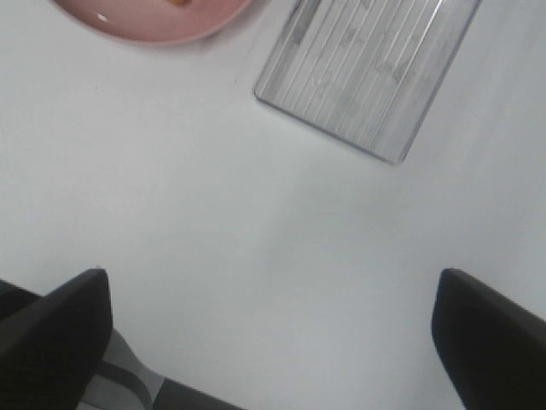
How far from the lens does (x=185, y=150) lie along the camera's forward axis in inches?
14.53

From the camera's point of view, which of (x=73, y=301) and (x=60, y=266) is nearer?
(x=73, y=301)

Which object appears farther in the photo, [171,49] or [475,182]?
[475,182]

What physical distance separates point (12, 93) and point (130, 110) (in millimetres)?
94

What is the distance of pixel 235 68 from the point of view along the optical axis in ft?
1.215

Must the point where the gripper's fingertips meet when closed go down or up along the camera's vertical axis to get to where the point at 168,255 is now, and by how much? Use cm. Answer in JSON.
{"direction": "down", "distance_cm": 2.6}

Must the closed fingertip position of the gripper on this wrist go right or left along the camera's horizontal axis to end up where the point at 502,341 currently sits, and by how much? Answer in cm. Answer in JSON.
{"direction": "right", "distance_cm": 4.8}

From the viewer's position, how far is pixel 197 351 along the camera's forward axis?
0.379 m

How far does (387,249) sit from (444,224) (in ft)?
0.190

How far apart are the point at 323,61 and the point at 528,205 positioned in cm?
23.5

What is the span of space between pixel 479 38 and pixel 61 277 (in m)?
0.424

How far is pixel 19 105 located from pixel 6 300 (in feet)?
0.534

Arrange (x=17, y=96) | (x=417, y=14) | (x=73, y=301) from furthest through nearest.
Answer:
1. (x=417, y=14)
2. (x=17, y=96)
3. (x=73, y=301)

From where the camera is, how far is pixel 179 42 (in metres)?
0.344

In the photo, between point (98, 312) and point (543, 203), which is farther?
point (543, 203)

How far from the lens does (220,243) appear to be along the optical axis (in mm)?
376

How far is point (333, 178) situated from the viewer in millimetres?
384

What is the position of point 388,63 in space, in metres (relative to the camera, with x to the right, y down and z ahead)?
(0.103, -0.113, 0.384)

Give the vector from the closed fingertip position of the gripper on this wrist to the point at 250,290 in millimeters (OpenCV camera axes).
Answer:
(-21, 59, 261)

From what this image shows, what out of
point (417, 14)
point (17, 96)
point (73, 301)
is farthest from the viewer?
point (417, 14)

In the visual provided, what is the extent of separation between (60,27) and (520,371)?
15.27 inches

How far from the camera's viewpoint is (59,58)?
1.164 ft

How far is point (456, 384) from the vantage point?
0.110 m

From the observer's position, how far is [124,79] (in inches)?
14.21

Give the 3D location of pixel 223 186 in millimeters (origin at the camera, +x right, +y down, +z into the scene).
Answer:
(-44, -3, 374)

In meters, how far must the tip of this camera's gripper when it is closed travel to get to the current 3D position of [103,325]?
0.047

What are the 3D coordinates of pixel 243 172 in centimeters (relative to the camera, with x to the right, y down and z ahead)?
(-2.6, -1.5, 37.5)
